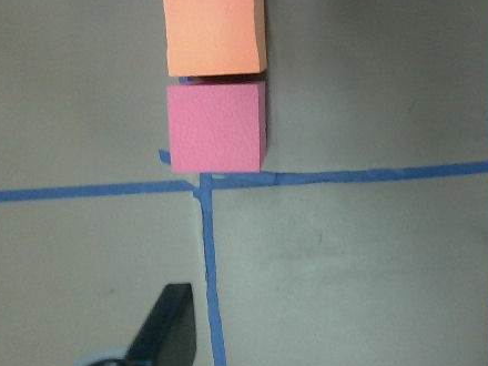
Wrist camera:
Prompt: What's the hand-relative offset to the orange block at 213,10? (in centimeters) Answer in a sentence.
Response: Go 7.7 centimetres left, 9.7 centimetres up and 18.4 centimetres forward.

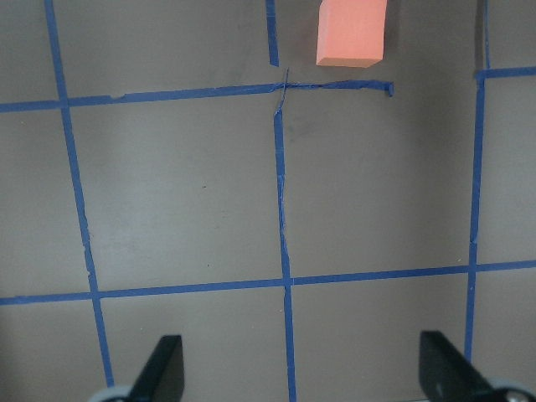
Prompt: What's the hand-relative offset to the orange block at 350,24? (in centimeters) Answer in a sentence.
Response: Go 6.5 centimetres right, 20.8 centimetres up and 24.5 centimetres forward.

